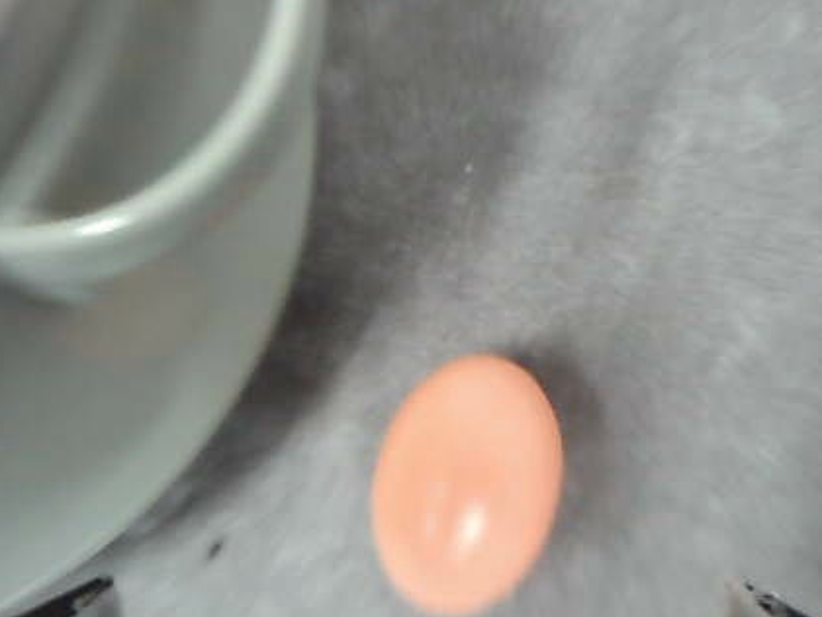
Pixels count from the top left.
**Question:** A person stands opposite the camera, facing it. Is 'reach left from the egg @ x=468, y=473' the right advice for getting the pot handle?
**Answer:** no

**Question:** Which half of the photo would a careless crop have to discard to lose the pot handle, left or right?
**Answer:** left

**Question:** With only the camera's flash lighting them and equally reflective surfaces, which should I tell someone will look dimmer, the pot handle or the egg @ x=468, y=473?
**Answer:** the egg

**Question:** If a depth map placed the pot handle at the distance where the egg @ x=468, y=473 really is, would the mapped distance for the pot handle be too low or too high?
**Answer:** too high

